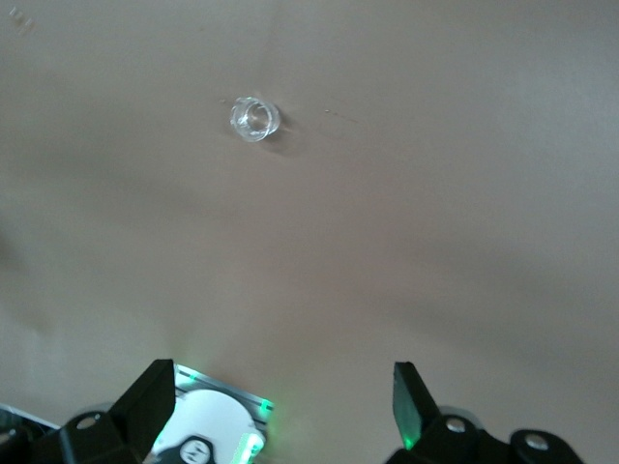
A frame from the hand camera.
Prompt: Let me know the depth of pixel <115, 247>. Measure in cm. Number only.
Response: 58.6

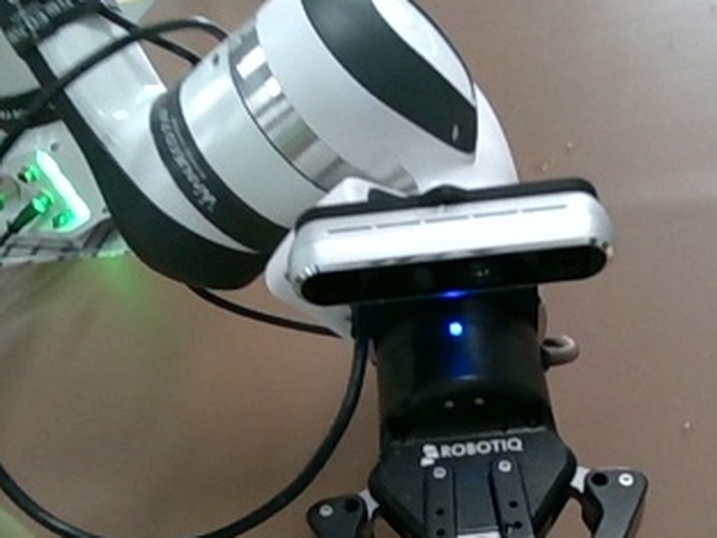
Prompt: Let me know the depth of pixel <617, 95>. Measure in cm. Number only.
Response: 84.4

